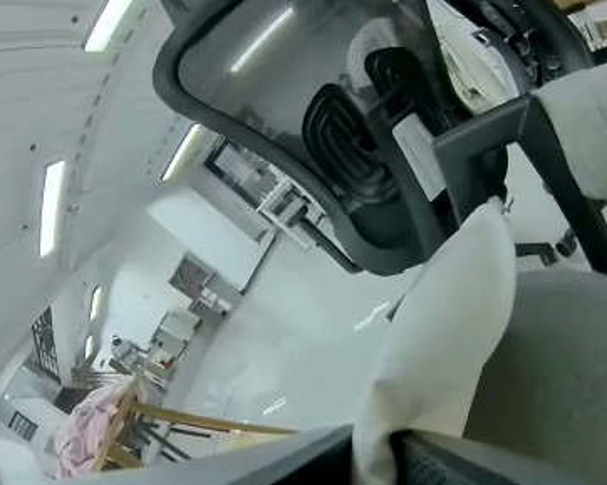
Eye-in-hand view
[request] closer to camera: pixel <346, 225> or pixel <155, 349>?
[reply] pixel <346, 225>
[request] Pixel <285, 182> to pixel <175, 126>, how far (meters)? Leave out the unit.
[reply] 2.9
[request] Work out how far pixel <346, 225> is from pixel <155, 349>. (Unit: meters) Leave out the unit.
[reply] 6.0
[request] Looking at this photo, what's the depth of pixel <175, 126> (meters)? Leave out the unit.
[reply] 4.4
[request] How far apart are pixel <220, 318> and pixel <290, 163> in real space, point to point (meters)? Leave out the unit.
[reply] 5.0
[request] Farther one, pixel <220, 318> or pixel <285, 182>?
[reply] pixel <220, 318>
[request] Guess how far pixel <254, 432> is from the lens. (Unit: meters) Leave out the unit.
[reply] 0.9
